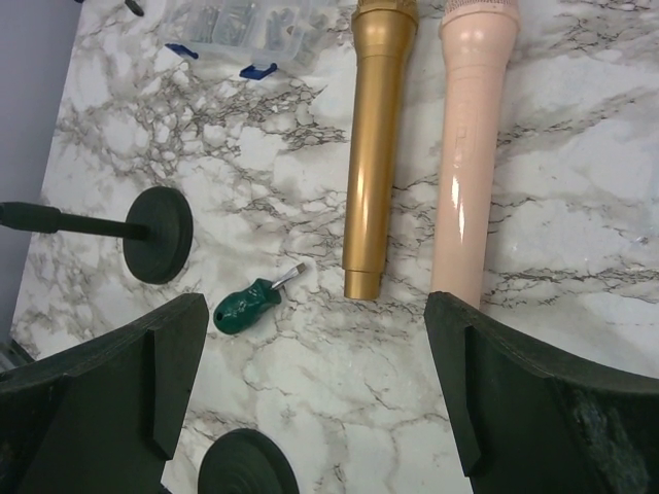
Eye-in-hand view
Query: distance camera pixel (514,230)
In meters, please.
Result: The camera is 0.258 m from pixel (514,230).
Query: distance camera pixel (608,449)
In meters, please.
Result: The camera is 0.055 m from pixel (608,449).
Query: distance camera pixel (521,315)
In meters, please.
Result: The camera is 0.251 m from pixel (521,315).
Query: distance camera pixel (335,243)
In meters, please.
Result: The camera is 0.330 m from pixel (335,243).
